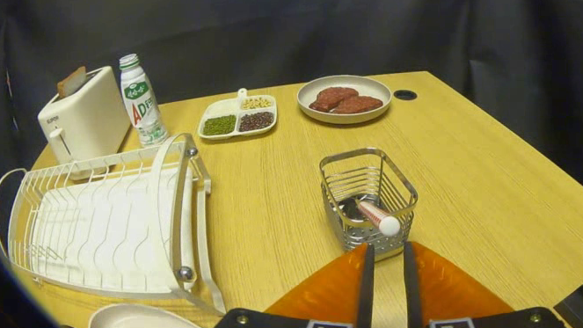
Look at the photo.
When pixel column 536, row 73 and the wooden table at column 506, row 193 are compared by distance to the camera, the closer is the wooden table at column 506, row 193.
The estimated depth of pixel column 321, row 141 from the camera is 0.47 m.
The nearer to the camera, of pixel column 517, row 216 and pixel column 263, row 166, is pixel column 517, row 216.
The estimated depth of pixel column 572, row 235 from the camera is 0.20 m.
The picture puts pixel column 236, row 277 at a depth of 0.28 m.
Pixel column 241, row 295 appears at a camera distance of 0.26 m.
